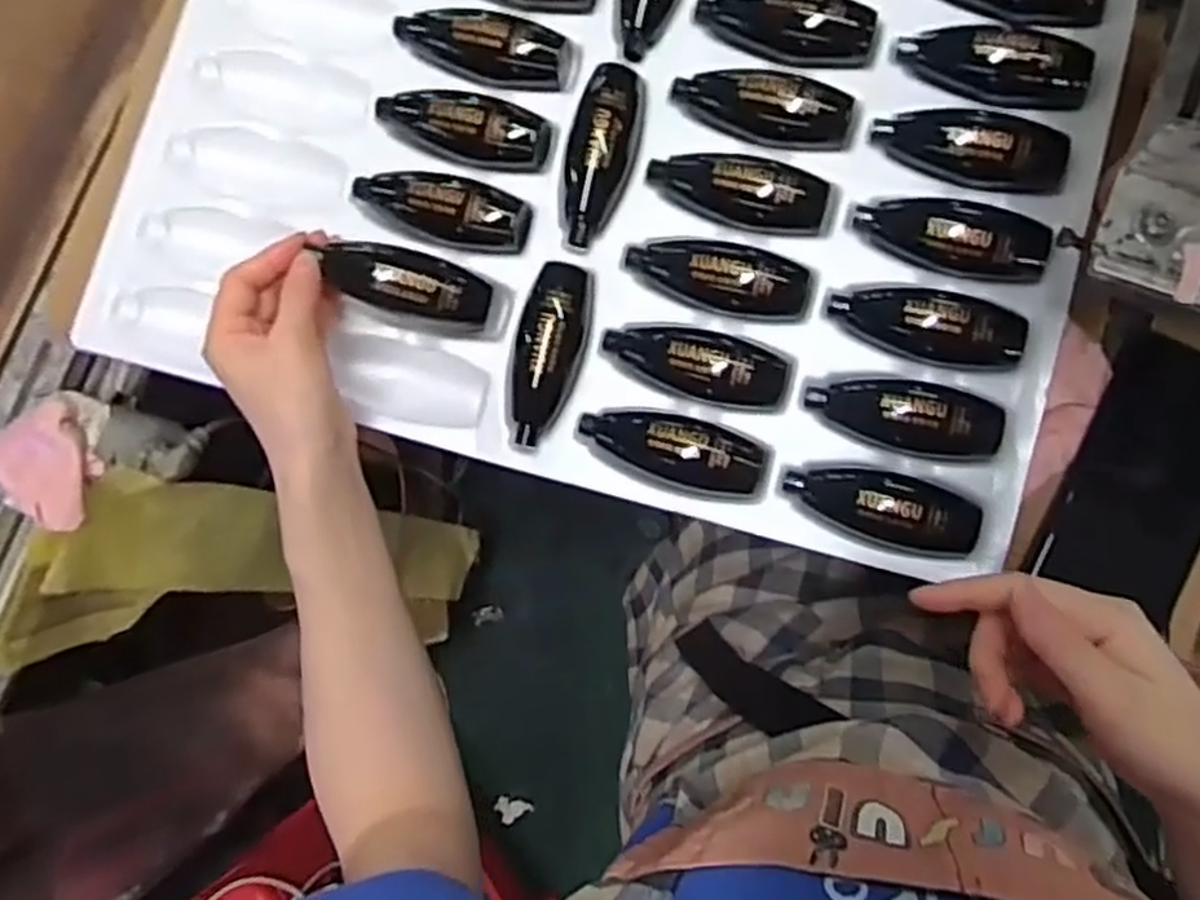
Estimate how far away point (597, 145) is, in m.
0.474
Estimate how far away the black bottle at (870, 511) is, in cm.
45.7
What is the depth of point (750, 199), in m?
0.462
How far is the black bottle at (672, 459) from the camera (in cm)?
46.9
